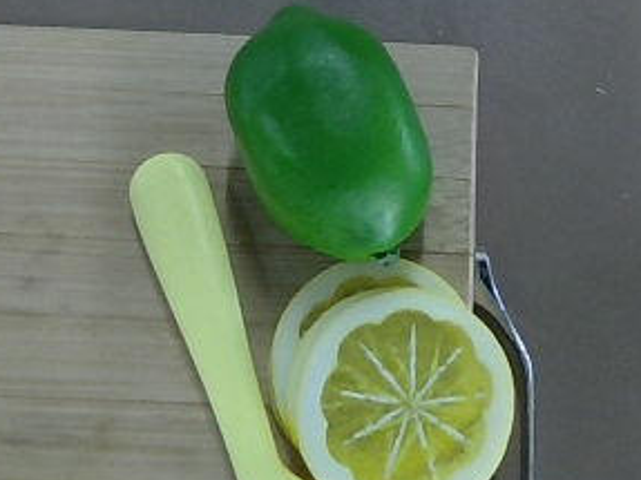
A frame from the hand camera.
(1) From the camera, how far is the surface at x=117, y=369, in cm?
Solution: 29.9
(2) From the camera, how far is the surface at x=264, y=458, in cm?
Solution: 28.4
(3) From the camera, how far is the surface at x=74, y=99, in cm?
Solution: 31.5
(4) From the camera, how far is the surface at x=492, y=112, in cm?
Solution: 32.0
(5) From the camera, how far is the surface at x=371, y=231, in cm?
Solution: 26.4
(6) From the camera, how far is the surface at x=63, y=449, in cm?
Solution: 29.6
